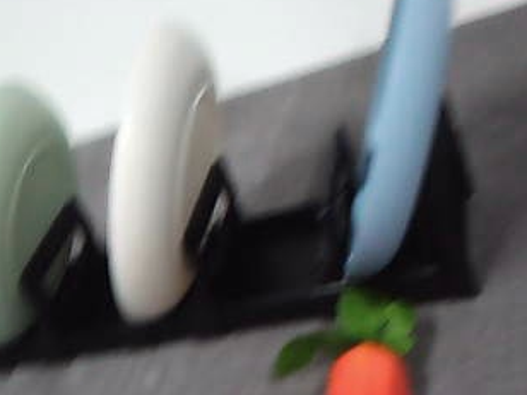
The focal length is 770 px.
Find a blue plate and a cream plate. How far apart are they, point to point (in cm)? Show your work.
Blue plate: pixel (399, 98), depth ≈ 37.0 cm
Cream plate: pixel (163, 166), depth ≈ 42.7 cm
Difference across the image ≈ 12.0 cm
Depth difference = 42.7 - 37.0 = 5.7 cm
Distance = √(difference across the image² + depth difference²) = √(12.0² + 5.7²) = 13.3 cm
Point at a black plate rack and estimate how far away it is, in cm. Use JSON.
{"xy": [231, 277], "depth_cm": 54.3}
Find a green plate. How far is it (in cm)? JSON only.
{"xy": [5, 211], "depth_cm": 49.4}
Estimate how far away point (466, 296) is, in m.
0.449
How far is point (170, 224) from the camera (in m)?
0.453
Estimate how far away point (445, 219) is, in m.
0.420
